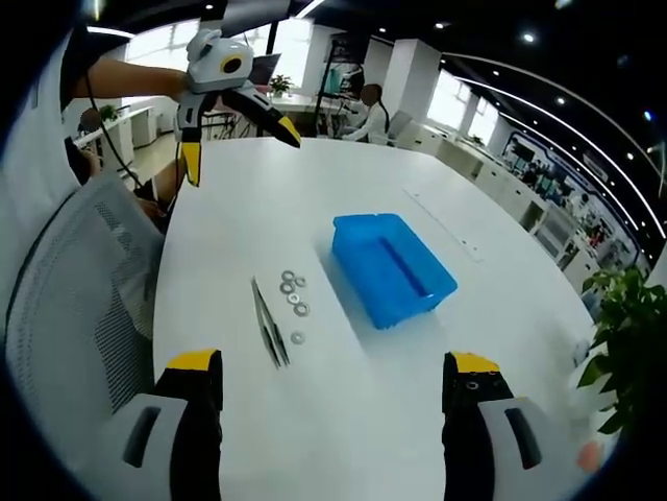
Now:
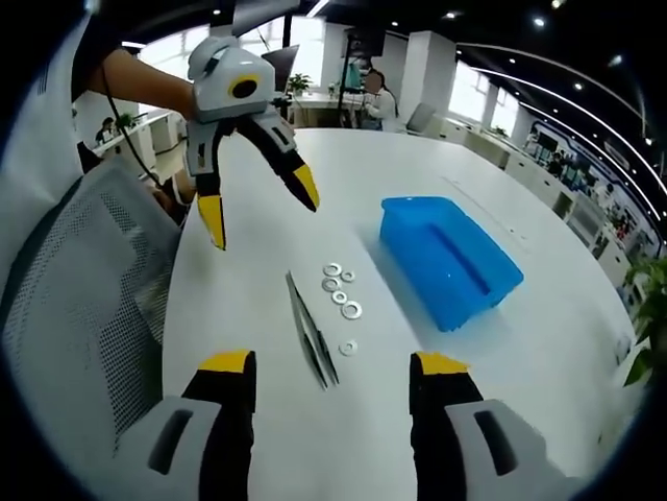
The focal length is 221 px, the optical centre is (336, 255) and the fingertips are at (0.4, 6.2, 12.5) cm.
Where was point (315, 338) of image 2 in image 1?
[272, 329]
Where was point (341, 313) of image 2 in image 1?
[294, 311]
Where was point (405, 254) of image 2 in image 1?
[351, 265]
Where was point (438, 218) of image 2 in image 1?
[387, 232]
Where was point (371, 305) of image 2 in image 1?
[319, 305]
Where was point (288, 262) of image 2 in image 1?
[252, 267]
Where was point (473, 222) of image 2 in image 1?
[417, 237]
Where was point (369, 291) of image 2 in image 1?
[318, 294]
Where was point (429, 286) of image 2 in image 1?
[370, 292]
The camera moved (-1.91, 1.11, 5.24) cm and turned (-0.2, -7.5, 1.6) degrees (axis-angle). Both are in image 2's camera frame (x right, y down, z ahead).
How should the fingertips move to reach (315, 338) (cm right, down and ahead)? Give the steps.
In image 1: (272, 329)
Lens distortion: too large to triangulate
Estimated depth ≈ 17.9 cm
Right of the camera ≈ -1.7 cm
Down from the camera ≈ 7.1 cm
From the fingertips = (right, down, depth) - fingertips = (-1.7, 7.1, 17.9) - (0.4, 6.2, 12.5) = (-2.1, 0.9, 5.4) cm
Would the fingertips close on that exact spot? no
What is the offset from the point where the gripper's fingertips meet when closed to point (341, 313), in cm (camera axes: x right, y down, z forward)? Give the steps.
In image 1: (294, 311)
Lens distortion: too large to triangulate
Estimated depth ≈ 20.0 cm
Right of the camera ≈ 0.5 cm
Down from the camera ≈ 5.4 cm
From the fingertips = (right, down, depth) - fingertips = (0.5, 5.4, 20.0) - (0.4, 6.2, 12.5) = (0.1, -0.8, 7.5) cm
Would the fingertips close on that exact spot? no
